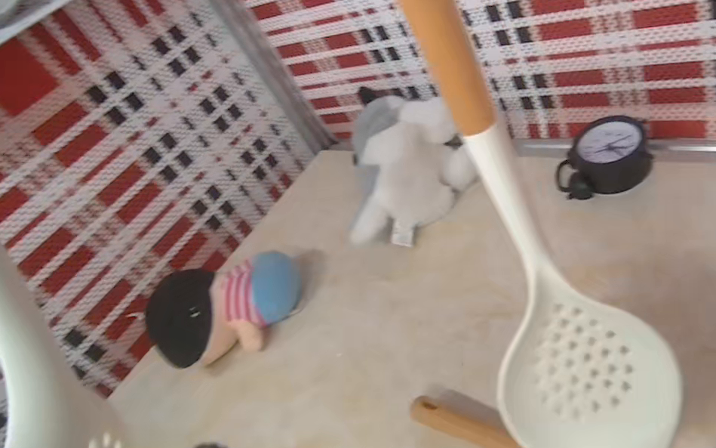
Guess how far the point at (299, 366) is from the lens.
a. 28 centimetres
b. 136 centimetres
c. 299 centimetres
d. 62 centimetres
d
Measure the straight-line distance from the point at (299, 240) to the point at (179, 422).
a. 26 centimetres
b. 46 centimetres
a
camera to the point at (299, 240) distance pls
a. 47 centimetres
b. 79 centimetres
b
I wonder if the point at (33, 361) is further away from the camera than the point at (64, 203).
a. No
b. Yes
a
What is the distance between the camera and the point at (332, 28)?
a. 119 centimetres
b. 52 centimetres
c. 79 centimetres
c
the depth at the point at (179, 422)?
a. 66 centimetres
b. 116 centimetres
a
